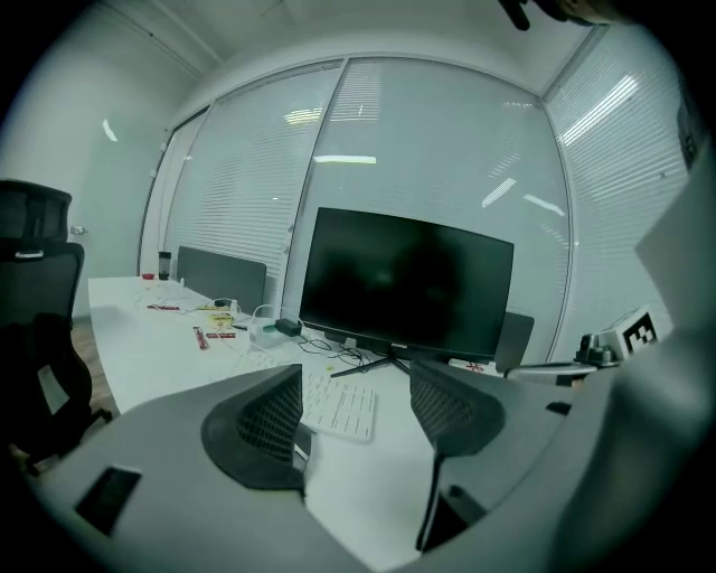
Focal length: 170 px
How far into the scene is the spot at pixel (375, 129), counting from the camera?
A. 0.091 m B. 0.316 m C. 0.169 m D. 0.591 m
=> D. 0.591 m
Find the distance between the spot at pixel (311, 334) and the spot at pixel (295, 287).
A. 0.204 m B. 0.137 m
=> A. 0.204 m
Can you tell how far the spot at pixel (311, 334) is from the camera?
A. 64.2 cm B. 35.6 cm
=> A. 64.2 cm
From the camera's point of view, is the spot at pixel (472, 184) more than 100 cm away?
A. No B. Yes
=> A. No
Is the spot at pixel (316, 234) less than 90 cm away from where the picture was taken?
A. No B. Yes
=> B. Yes
